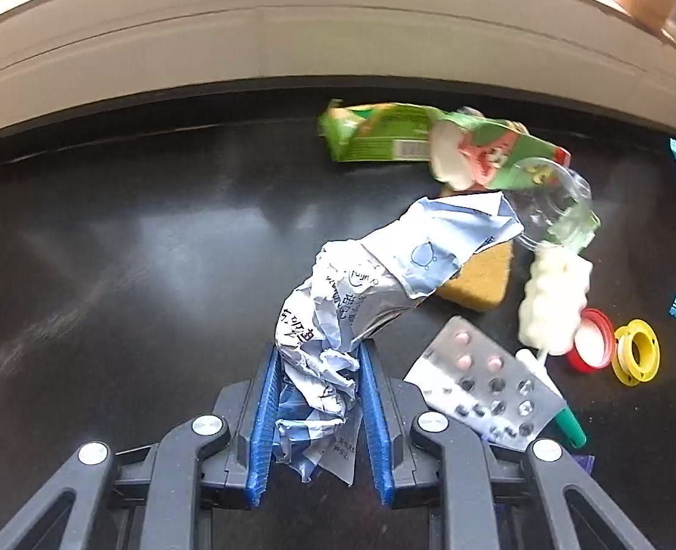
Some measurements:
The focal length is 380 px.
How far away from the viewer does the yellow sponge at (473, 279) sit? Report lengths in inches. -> 10.1 inches, roughly.
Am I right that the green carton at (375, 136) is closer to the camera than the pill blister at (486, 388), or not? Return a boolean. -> False
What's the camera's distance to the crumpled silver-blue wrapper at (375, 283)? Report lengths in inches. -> Somewhere near 4.4 inches.
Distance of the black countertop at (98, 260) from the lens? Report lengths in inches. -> I'd estimate 10.5 inches.
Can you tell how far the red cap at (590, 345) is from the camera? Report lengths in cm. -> Approximately 26.1 centimeters.
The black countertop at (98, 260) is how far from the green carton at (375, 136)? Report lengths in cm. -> 25.7 centimeters or so.
